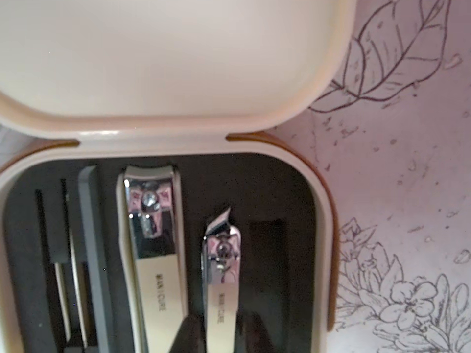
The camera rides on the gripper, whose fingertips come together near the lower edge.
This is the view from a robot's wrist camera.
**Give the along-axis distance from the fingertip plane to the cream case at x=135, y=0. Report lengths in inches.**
The forward distance from the fingertips along the approach axis to the cream case at x=135, y=0 is 1.0 in.

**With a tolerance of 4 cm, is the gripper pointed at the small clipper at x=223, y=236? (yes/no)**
yes

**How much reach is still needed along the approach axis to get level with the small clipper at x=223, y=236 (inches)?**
Along the tool axis, the small clipper at x=223, y=236 sits beyond the tool tip by 0.8 in.

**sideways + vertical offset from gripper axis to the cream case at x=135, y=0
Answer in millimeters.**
To line the gripper up with the cream case at x=135, y=0 in its own frame, it should move 22 mm to the left and 82 mm up.

